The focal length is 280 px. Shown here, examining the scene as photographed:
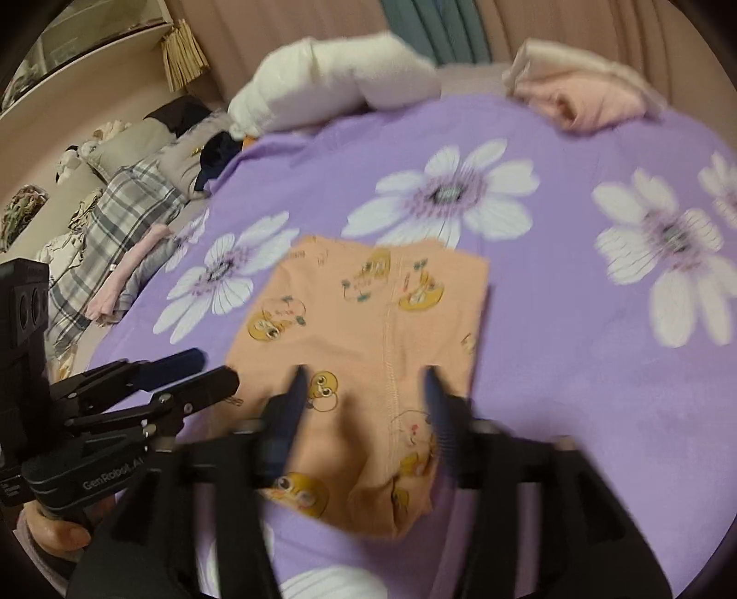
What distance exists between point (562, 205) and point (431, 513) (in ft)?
1.035

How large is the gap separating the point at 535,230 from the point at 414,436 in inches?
8.90

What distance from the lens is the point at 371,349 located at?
0.595 feet

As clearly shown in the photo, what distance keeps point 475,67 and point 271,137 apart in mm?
798

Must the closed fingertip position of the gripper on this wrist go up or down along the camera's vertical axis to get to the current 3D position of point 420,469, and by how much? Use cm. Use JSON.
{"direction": "down", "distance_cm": 4.7}

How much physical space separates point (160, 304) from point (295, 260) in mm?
312

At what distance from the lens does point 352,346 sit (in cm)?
18.9

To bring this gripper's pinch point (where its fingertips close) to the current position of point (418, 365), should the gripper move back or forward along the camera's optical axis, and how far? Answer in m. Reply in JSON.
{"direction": "forward", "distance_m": 0.033}

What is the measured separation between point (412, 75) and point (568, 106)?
263mm

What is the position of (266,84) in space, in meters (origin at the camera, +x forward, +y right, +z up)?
(0.418, -0.207, 0.437)

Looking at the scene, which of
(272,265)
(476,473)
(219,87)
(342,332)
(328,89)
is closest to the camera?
(476,473)

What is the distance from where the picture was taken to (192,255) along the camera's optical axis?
0.472 metres

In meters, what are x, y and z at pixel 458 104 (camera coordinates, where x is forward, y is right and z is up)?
(0.400, 0.159, 0.351)

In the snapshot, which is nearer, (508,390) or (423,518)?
(423,518)

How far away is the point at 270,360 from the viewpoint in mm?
198

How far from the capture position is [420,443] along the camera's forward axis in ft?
0.430

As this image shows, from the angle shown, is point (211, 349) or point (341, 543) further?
point (211, 349)

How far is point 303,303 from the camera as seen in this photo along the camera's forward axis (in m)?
0.234

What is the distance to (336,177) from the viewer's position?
17.80 inches

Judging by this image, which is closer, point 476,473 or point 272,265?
point 476,473

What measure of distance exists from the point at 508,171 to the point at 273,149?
0.479 m

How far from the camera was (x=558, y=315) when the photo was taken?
174 millimetres

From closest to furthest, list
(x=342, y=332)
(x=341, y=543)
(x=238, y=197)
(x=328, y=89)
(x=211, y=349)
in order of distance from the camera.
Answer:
(x=341, y=543)
(x=342, y=332)
(x=211, y=349)
(x=328, y=89)
(x=238, y=197)

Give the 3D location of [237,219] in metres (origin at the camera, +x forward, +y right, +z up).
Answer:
(0.487, -0.254, 0.157)

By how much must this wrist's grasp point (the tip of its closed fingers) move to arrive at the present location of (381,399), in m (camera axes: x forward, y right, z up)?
(0.027, 0.006, -0.020)

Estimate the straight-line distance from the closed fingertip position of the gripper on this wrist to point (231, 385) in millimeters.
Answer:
80

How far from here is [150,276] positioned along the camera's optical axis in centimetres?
49.1
